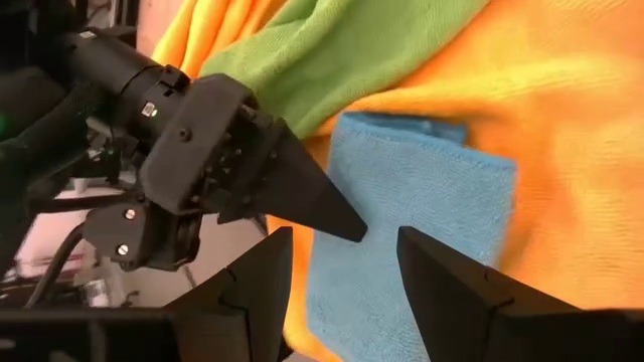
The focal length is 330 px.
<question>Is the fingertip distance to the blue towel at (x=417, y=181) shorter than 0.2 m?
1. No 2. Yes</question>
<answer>2.</answer>
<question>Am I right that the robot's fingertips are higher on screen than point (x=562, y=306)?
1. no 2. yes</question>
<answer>2.</answer>
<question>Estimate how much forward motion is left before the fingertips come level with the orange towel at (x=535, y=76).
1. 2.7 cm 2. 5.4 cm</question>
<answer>2.</answer>
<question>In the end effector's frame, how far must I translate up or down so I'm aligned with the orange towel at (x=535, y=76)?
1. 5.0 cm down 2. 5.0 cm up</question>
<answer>2.</answer>
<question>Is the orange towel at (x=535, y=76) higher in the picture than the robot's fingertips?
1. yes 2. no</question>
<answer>1.</answer>
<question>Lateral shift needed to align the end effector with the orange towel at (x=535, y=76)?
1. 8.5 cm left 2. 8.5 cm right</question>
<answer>2.</answer>
